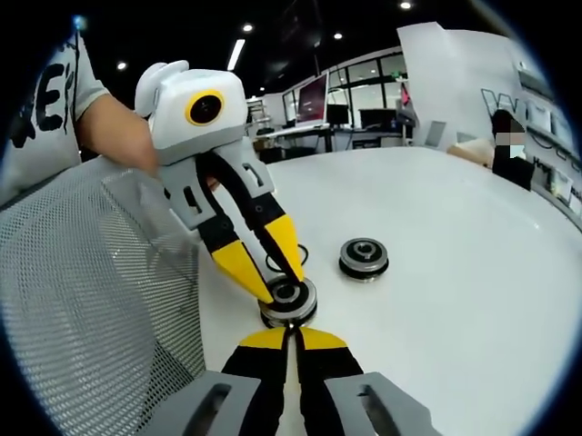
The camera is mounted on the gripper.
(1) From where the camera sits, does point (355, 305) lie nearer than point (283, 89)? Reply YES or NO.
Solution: YES
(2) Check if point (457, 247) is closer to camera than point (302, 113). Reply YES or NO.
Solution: YES
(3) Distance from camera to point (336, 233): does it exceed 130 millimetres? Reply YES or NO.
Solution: YES
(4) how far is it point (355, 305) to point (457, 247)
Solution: Around 153 millimetres
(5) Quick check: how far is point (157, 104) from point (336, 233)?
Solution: Around 217 millimetres
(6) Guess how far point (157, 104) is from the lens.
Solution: Around 84 millimetres
